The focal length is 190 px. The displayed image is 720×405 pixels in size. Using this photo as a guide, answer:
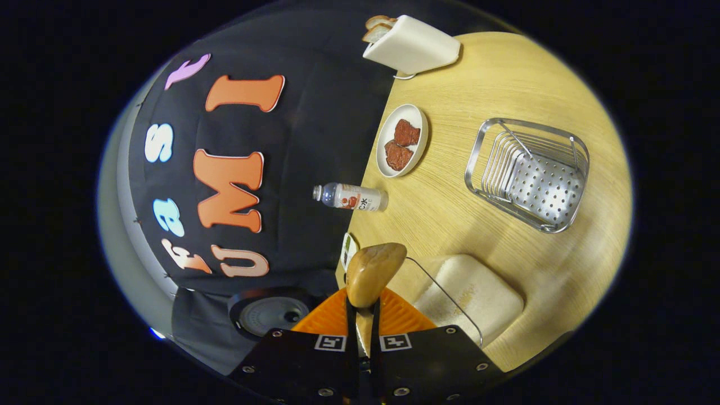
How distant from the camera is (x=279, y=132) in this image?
0.51 metres

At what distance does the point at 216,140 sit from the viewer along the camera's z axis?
1.444 ft

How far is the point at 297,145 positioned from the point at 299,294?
514 millimetres

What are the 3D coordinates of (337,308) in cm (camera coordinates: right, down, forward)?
(-1.5, 7.5, 9.8)

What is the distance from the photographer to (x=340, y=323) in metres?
0.08

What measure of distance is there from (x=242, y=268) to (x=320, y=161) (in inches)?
28.64

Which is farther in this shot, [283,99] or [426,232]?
[283,99]

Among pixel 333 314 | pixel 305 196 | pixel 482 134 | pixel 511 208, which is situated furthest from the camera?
pixel 305 196

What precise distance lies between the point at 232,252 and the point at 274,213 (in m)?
0.35

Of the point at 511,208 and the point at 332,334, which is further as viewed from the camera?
the point at 511,208

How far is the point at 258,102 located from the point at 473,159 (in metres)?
0.64

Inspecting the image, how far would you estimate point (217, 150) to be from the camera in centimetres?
45.9

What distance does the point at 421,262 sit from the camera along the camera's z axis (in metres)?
0.32

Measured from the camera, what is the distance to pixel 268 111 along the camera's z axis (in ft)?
1.51

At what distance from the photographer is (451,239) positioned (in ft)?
0.86

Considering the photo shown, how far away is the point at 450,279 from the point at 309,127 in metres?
0.61

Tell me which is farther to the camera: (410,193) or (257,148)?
(257,148)

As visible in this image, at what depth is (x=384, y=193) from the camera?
462 mm

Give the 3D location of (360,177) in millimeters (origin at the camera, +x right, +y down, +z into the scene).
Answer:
(-3, -127, 686)

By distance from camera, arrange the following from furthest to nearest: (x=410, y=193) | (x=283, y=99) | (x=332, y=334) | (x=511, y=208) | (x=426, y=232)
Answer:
(x=283, y=99), (x=410, y=193), (x=426, y=232), (x=511, y=208), (x=332, y=334)

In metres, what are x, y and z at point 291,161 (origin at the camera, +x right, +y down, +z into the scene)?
(-0.245, -0.180, 0.578)

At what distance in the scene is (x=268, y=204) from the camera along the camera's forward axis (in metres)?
0.63

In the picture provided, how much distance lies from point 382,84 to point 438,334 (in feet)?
2.37
